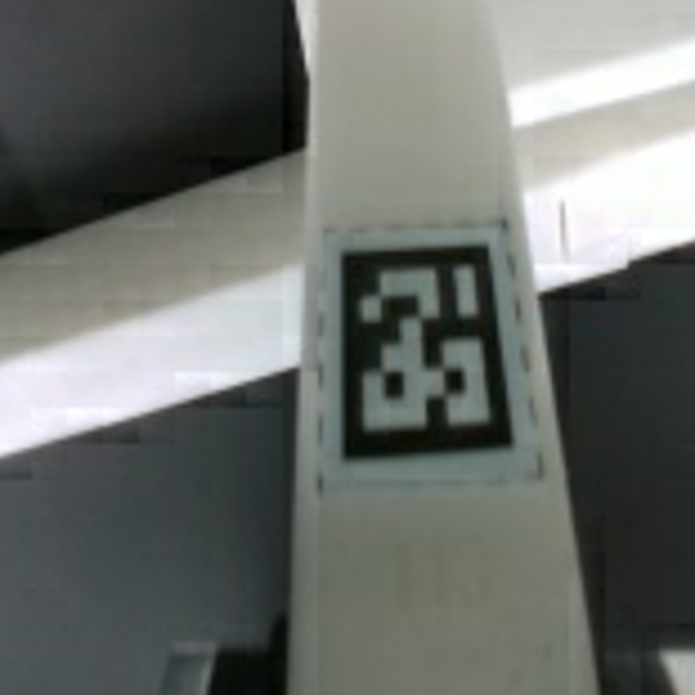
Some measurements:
- Judge whether the spot at pixel <33, 338> lies more than 50 centimetres away from the camera.
- Nope
- Which sits further from the lens, the spot at pixel <132, 42> or the spot at pixel <181, 535>? Use a full sentence.
- For the spot at pixel <181, 535> versus the spot at pixel <132, 42>, the deeper object is the spot at pixel <181, 535>.
- In terms of distance to the camera, which is greater: the spot at pixel <638, 459> or the spot at pixel <33, 114>? Use a full sentence.
- When the spot at pixel <638, 459> and the spot at pixel <33, 114> are compared by camera distance, the farther is the spot at pixel <638, 459>.
- Tell me the distance from the viewpoint to the spot at pixel <688, 414>. I need it in centimeters. Use a full sentence.
- From where the picture was taken, the spot at pixel <688, 414> is about 24.5 centimetres away.
- Is the spot at pixel <136, 679> less than 20 centimetres out from the lens?
- Nope
- Report the point-to-point distance between the spot at pixel <688, 414> and the spot at pixel <132, 42>. I need it in centimeters. Use a full sentence.
- The 3D distance between the spot at pixel <688, 414> and the spot at pixel <132, 42> comes to 19.6 centimetres.
